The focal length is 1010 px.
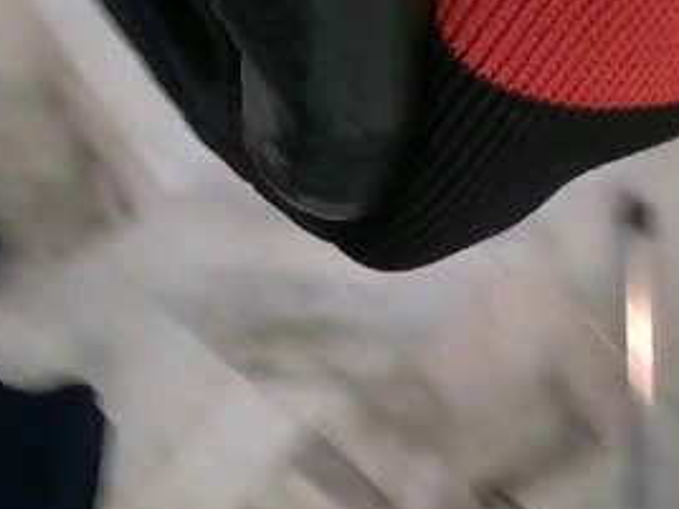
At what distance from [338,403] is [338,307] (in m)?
0.14

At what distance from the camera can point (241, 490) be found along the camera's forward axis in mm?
1205

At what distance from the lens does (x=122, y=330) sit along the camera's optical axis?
1036mm

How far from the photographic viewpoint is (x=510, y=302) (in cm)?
103.8

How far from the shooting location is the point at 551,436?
1173mm

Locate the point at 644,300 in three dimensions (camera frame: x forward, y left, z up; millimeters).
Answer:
(943, -285, -43)

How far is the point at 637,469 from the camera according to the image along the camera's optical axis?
91.9 centimetres

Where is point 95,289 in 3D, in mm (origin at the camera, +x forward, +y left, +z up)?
(1003, 242, -36)

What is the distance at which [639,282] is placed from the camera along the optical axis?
3.106ft

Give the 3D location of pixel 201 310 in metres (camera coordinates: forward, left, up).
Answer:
(1.025, 0.140, -0.057)

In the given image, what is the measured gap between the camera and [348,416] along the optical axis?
113.4cm

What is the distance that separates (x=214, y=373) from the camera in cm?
108.0

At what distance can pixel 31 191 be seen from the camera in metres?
0.93
